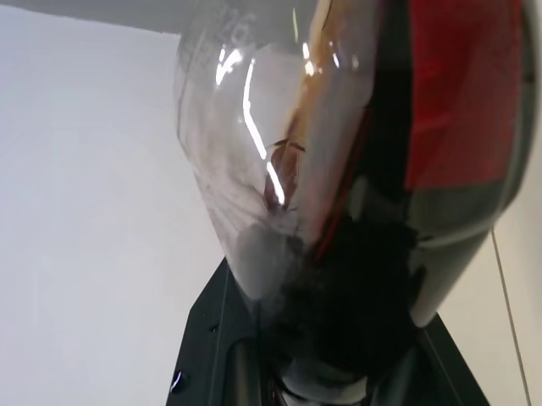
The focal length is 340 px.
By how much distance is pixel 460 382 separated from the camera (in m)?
0.062

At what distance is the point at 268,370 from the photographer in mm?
64

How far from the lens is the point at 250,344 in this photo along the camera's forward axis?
0.062 meters

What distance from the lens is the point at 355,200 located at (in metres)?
0.104

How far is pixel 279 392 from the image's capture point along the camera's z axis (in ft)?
0.224

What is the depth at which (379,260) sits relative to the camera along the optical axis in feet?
0.208
